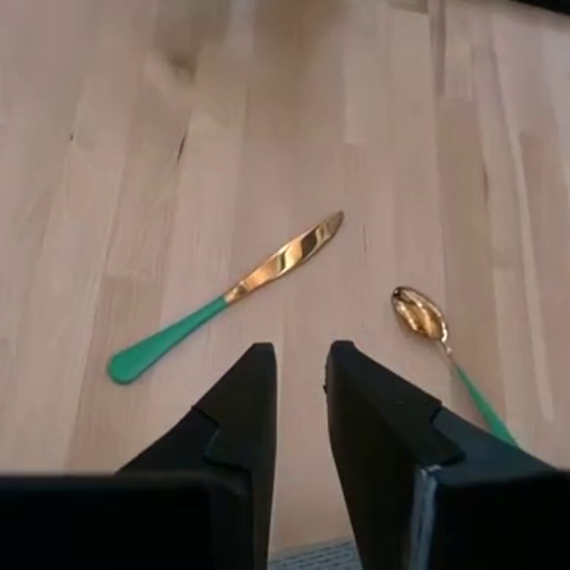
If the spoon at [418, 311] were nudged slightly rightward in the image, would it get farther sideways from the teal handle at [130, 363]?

yes

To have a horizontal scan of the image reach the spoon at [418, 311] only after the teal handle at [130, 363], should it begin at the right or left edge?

left

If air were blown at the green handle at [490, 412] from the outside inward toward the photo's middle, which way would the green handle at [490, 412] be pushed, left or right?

left

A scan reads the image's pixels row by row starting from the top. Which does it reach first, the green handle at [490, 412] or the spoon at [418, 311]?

the spoon

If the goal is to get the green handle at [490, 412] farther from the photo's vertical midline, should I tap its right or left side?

left

